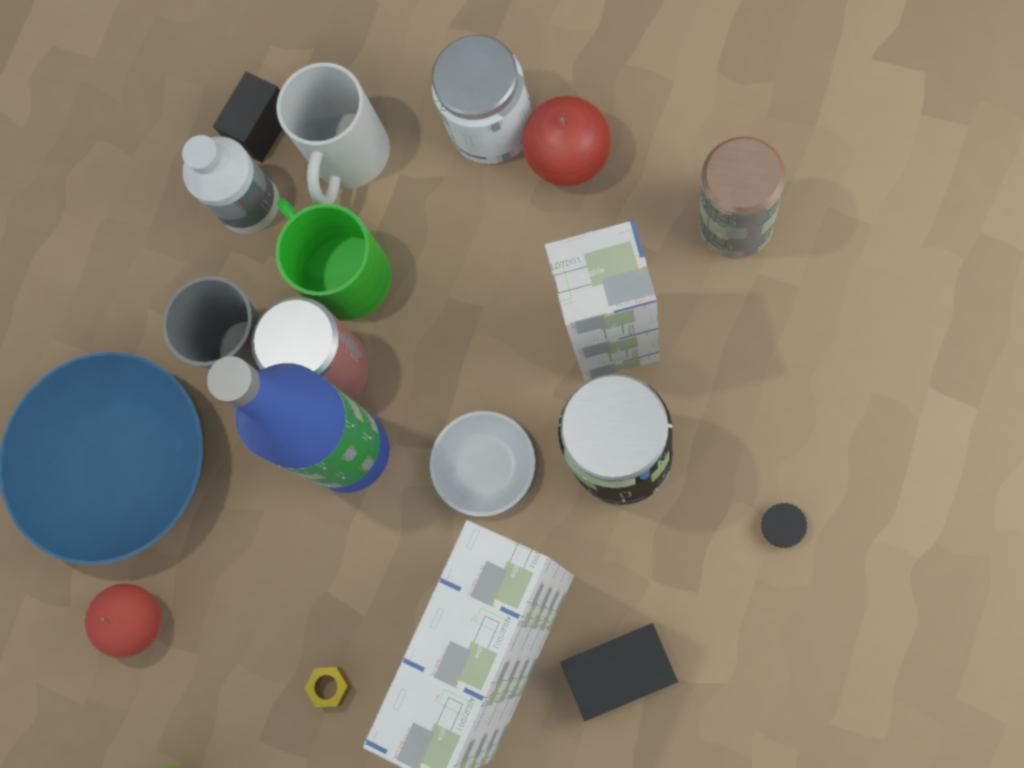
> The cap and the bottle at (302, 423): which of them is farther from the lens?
The cap
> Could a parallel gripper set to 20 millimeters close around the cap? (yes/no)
No
